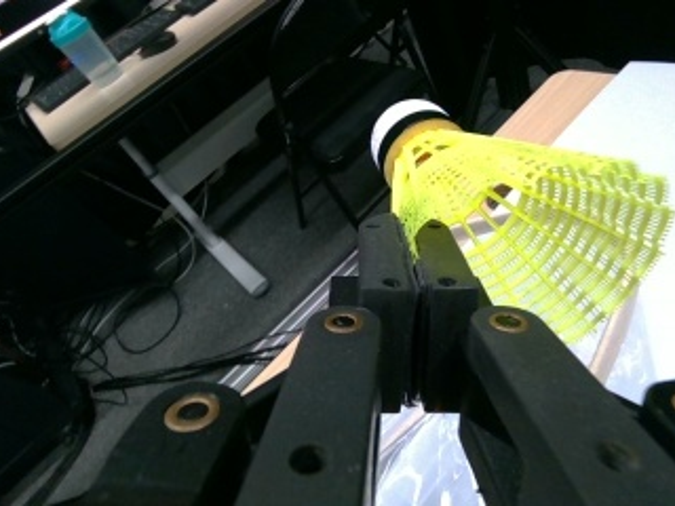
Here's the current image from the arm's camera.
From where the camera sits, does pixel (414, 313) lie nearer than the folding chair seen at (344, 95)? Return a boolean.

True

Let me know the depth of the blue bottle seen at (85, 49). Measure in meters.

1.06 metres

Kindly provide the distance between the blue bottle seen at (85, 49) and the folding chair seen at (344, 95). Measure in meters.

0.62 metres

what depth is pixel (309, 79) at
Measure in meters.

1.42 metres

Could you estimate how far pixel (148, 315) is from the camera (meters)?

1.70 metres

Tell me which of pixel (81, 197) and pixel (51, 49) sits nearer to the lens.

Pixel (51, 49)

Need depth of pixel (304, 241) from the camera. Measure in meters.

1.62 metres

